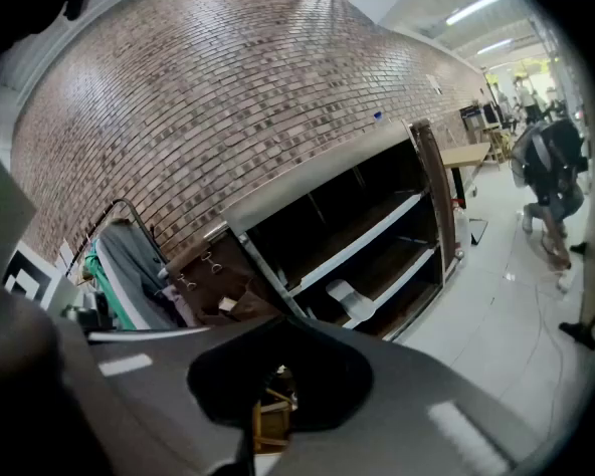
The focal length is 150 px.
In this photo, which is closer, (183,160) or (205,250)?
(205,250)

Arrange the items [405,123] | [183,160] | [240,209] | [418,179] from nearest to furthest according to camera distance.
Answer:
[240,209] < [405,123] < [418,179] < [183,160]

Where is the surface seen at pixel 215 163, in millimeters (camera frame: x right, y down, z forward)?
(-474, -441, 767)

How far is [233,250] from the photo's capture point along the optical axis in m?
0.404

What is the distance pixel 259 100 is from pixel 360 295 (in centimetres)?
125.9

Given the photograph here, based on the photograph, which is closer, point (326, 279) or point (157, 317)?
point (157, 317)

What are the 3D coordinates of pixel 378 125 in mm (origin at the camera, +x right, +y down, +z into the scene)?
(334, -462, 500)

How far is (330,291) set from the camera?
76.9 centimetres

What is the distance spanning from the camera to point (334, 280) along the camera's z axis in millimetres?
826

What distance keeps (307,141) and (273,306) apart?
956 mm

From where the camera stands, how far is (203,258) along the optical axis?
0.372 meters

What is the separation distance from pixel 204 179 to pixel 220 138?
0.267m

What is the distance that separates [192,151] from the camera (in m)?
0.713

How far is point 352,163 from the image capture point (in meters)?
0.421

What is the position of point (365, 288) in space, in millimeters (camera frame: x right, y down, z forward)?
(330, 244, 683)

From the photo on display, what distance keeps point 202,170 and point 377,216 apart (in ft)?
3.114

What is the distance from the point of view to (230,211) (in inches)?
14.14

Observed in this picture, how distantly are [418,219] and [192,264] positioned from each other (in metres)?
1.006

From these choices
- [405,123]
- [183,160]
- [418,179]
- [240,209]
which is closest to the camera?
[240,209]

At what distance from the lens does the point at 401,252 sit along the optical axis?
751 mm

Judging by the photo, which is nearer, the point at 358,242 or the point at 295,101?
the point at 358,242

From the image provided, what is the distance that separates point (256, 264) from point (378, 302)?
1.795 feet

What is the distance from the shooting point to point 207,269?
38.6 cm
